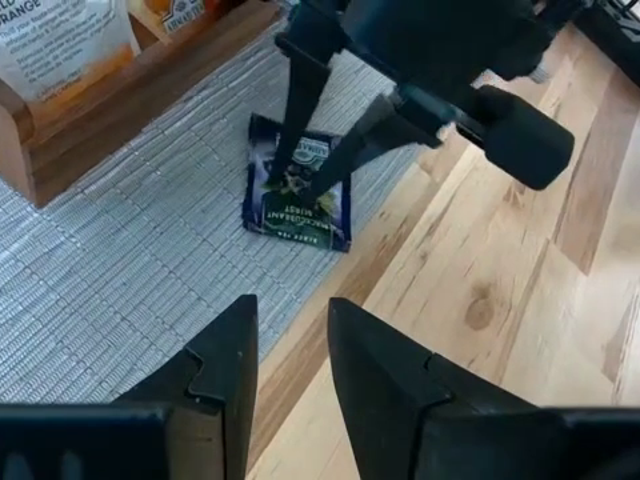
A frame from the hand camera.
Turn the picture a full 360 degrees. Is the dark tea packet at (x=298, y=200) now to the right or left of the white-and-orange packet at (x=32, y=38)?
Right.
Starting a slow upward pan at the bottom of the picture, which would a viewer see before the other: the dark tea packet at (x=298, y=200) or the white-and-orange packet at (x=32, y=38)?
The dark tea packet.
Should the operator aim the camera further right or left to frame the brown wooden tray at (x=86, y=99) in the middle?
Left.
If you slide a card upward over the picture from the bottom, which of the dark tea packet at (x=298, y=200) or the white-and-orange packet at (x=32, y=38) disappears later?
The white-and-orange packet.
Suppose a toss meant for the white-and-orange packet at (x=32, y=38) hit the dark tea packet at (x=298, y=200) instead. Did it go wide to the right or left of the target, as seen by the camera?
Right.
If the camera fired its flash, would the white-and-orange packet at (x=32, y=38) catch more of that light than the dark tea packet at (x=298, y=200)?
Yes.
